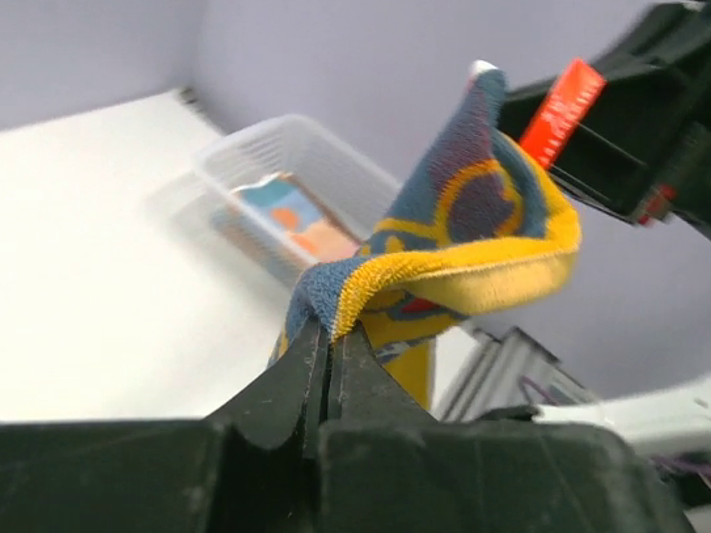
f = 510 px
The range from the camera to pixel (382, 283) is 13.2 cm.
The depth of pixel (195, 322) is 62.1 cm.
Taking pixel (589, 249) as the reference, pixel (287, 85) is farther away by 12.9 cm.
The distance between the lens and pixel (656, 320) is 70.7 cm.
From the viewpoint of this photo, pixel (259, 248) is 71.4 cm away.
The actual distance between pixel (589, 249) and pixel (259, 248) is close to 45.9 cm.
From the lens, pixel (96, 199) is about 68.2 cm away.
